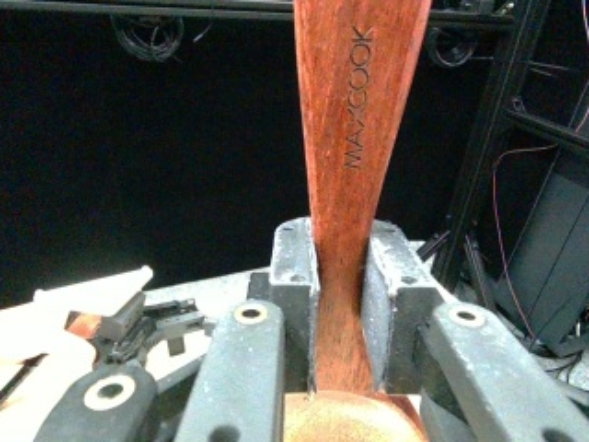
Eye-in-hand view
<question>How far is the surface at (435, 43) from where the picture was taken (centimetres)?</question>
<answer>About 107.6 centimetres.</answer>
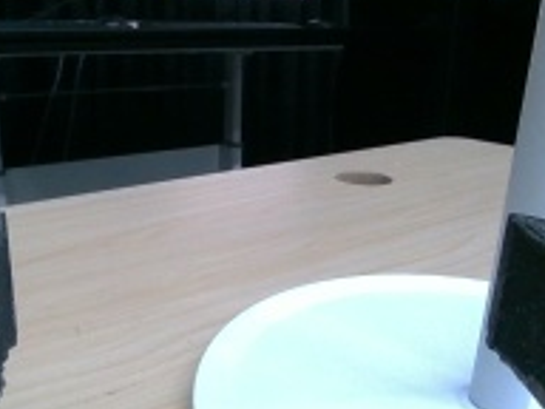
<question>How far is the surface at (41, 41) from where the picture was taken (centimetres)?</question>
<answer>About 84.3 centimetres.</answer>
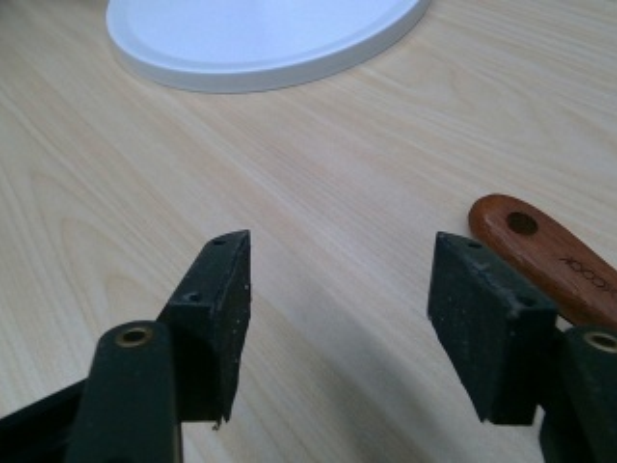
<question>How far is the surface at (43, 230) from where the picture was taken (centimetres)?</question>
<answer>About 17.9 centimetres.</answer>
